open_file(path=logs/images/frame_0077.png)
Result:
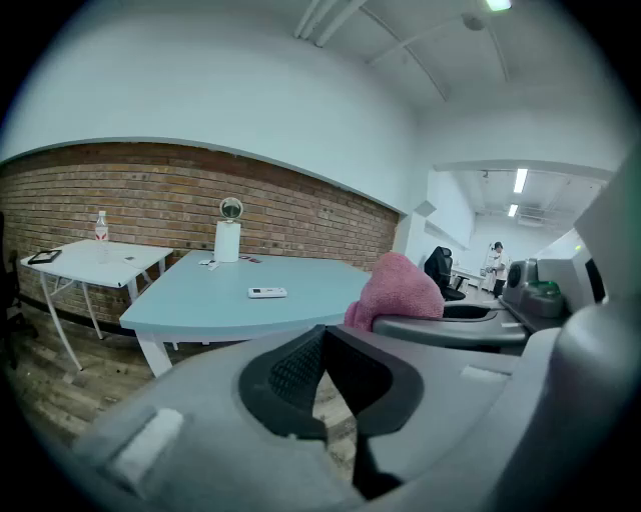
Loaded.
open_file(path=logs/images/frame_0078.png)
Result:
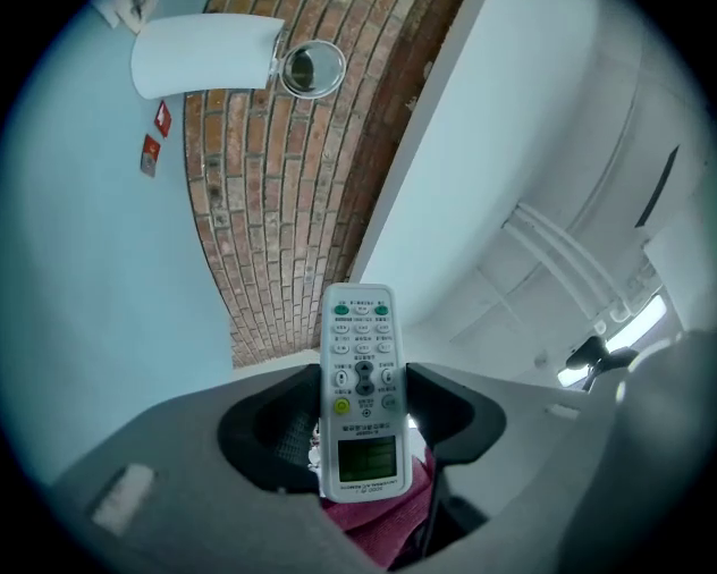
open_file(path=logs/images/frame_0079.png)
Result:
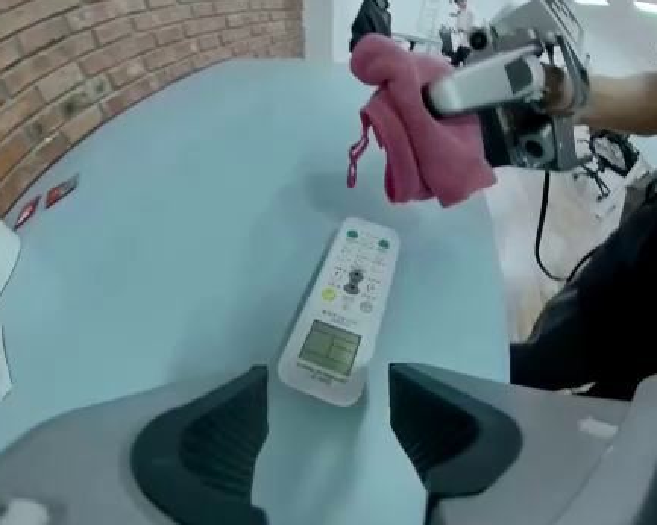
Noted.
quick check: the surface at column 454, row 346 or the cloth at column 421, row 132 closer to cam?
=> the cloth at column 421, row 132
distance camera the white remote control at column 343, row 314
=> 13.9 cm
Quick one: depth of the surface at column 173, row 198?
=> 21.9 cm
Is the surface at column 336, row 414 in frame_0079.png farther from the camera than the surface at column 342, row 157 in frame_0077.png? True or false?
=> false
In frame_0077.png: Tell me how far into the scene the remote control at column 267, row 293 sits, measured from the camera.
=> 48.1 cm
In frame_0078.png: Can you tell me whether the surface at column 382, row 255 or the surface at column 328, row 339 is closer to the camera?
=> the surface at column 328, row 339
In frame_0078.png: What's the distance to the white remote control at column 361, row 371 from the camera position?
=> 8.4 cm
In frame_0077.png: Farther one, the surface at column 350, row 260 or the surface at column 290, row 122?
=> the surface at column 350, row 260
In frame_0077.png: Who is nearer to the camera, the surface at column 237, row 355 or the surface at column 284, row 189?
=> the surface at column 237, row 355
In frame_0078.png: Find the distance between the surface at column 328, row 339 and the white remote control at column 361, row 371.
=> 2.4 cm
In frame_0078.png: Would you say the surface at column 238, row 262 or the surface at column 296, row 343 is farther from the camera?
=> the surface at column 296, row 343
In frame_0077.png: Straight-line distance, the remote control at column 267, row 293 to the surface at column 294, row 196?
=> 85.5 cm
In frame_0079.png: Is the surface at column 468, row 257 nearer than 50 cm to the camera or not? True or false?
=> true
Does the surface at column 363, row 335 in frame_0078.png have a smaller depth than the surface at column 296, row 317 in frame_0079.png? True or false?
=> true
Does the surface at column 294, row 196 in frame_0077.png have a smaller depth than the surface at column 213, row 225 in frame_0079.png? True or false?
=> false
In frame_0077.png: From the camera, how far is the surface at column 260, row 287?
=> 55.2 cm
